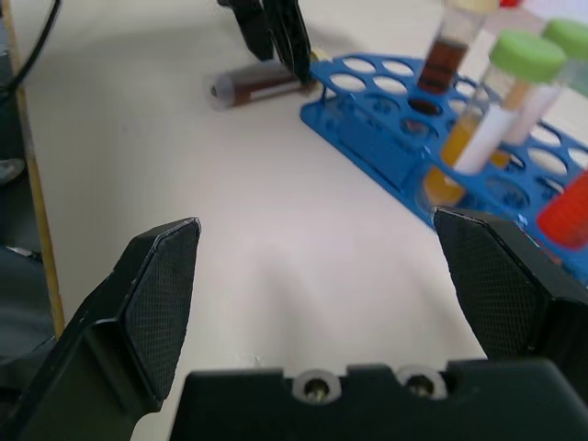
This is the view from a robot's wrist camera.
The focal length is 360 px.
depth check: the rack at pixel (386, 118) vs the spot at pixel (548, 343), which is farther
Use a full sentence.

Measured from the camera, the farther of the rack at pixel (386, 118) and the spot at pixel (548, 343) is the rack at pixel (386, 118).

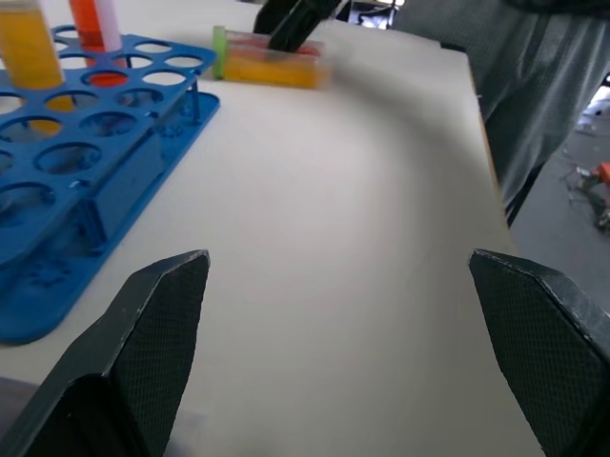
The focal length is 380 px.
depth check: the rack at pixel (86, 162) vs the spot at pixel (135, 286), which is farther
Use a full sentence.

Measured from the camera, the farther of the rack at pixel (86, 162) and the spot at pixel (135, 286) is the rack at pixel (86, 162).

